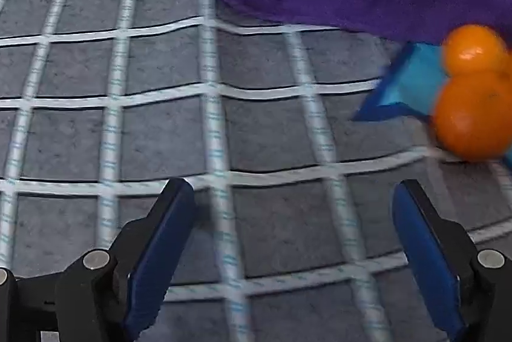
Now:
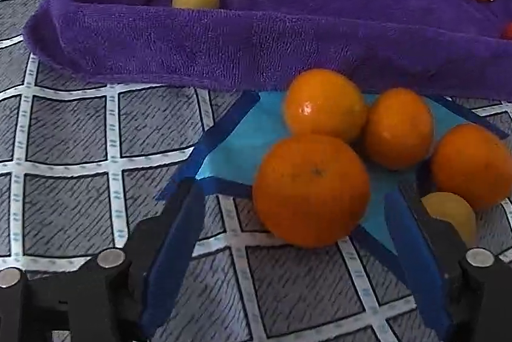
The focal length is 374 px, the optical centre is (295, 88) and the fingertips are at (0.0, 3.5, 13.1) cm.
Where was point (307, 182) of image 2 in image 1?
[487, 104]
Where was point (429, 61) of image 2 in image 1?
out of view
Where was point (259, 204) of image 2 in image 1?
[442, 124]
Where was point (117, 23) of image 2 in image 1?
out of view
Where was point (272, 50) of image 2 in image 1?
[434, 6]
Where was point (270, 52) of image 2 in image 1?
[433, 8]
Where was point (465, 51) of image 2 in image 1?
out of view
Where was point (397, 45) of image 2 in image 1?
out of view
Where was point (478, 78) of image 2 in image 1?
out of view
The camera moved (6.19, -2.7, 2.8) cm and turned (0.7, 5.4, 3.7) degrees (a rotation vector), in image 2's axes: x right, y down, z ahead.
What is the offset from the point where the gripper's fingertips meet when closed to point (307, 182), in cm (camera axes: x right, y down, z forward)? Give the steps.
Match in image 1: (487, 104)
Lens distortion: too large to triangulate
Depth ≈ 11.6 cm
Right of the camera = (x - centre x) × depth / focal length = (307 - 295) × 11.6 / 374 = 0.4 cm
Down from the camera = (y - centre y) × depth / focal length = (182 - 88) × 11.6 / 374 = 2.9 cm
Offset = (right, down, depth) - fingertips = (0.4, 2.9, 11.6) - (0.0, 3.5, 13.1) = (0.4, -0.6, -1.5) cm
Between the fingers? yes
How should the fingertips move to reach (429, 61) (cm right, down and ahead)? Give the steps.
Match in image 1: out of view, so can't triangulate
Depth ≈ 16.9 cm
Right of the camera ≈ 6.4 cm
Down from the camera ≈ -1.3 cm
Offset = (right, down, depth) - fingertips = (6.4, -1.3, 16.9) - (0.0, 3.5, 13.1) = (6.4, -4.8, 3.8) cm
Between the fingers? no
